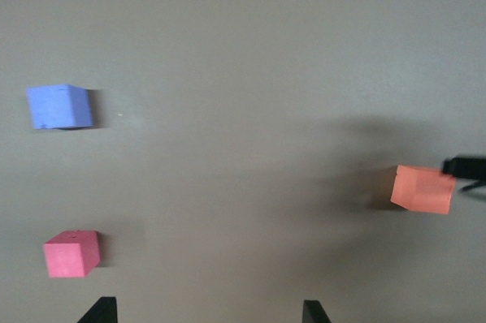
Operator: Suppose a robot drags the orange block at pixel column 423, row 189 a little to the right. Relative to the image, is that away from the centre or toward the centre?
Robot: Away from the centre.
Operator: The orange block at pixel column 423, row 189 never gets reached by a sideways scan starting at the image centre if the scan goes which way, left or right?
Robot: Left.
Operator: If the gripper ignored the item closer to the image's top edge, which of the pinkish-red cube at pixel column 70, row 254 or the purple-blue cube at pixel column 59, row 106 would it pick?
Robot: The pinkish-red cube.
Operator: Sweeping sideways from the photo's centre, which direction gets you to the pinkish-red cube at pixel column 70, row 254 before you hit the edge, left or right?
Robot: Left.
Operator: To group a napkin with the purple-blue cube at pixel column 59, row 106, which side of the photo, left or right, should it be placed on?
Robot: Left.
